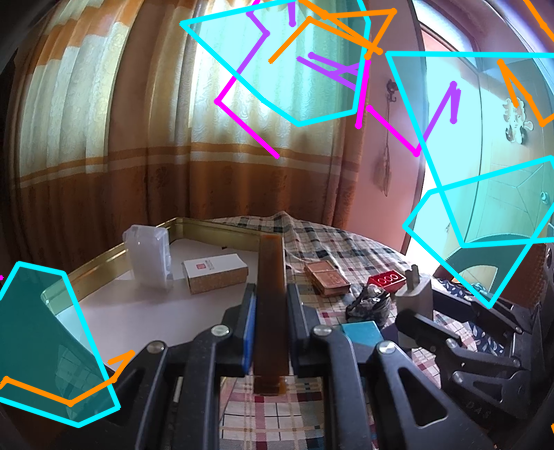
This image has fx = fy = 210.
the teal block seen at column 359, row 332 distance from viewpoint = 175 millimetres
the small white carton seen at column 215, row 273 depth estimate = 243 millimetres
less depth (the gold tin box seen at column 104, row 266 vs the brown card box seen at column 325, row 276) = the gold tin box
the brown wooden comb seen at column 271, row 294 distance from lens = 109 millimetres
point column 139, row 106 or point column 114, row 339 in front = point column 114, row 339
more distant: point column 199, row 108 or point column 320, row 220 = point column 320, row 220
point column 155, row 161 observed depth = 658 millimetres
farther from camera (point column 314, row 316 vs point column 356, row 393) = point column 314, row 316
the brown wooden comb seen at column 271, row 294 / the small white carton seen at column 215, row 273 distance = 150 millimetres
